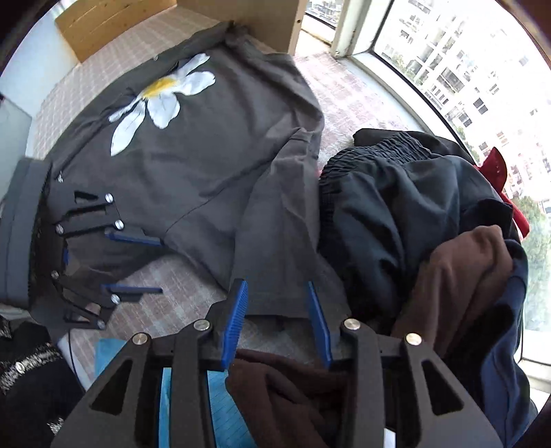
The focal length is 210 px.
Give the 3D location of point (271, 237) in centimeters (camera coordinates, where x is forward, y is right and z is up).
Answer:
(18.6, -0.4, -0.6)

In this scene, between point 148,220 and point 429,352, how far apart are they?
0.863 feet

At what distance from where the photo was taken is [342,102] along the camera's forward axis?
25.3cm

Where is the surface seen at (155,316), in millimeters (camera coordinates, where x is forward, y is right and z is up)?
(201, -139, -99)

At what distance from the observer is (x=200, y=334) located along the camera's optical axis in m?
0.066

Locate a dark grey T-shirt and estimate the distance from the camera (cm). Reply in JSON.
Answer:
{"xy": [214, 151], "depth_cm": 23.4}

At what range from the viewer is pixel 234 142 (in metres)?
0.236

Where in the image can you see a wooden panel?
[240,20]

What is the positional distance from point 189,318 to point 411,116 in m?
0.424

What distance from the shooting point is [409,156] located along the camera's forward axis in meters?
0.183

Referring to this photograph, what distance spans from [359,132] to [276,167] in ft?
0.435

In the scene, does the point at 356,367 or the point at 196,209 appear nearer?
the point at 356,367

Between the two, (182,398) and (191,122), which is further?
(191,122)

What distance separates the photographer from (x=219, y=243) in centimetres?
21.4

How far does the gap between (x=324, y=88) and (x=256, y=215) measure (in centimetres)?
22.5

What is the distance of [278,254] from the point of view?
0.600 feet

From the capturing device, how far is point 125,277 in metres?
0.204

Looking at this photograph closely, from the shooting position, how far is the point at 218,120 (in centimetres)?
24.2

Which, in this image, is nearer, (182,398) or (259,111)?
(182,398)
